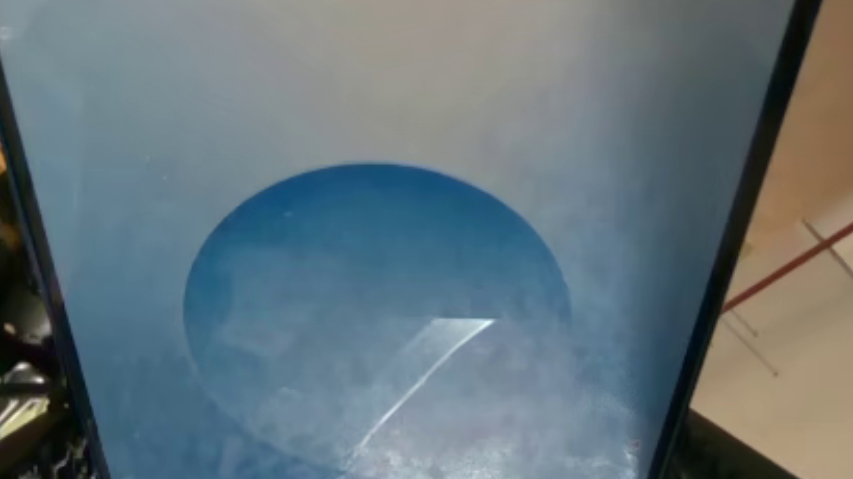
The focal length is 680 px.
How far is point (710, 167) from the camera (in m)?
0.067
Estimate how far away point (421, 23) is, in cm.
6.1
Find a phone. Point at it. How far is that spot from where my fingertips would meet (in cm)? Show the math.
Where the fingertips would meet: at (370, 438), depth ≈ 9.5 cm
Phone: at (388, 76), depth ≈ 6.4 cm
Forward = object depth - fingertip depth = 6.4 - 9.5 = -3.1 cm
Right of the fingertips ≈ 0.2 cm
Down from the fingertips ≈ -4.5 cm
Total distance = √(forward² + right² + down²) = √((-3.1)² + 0.2² + (-4.5)²) = 5.5 cm
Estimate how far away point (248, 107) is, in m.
0.066
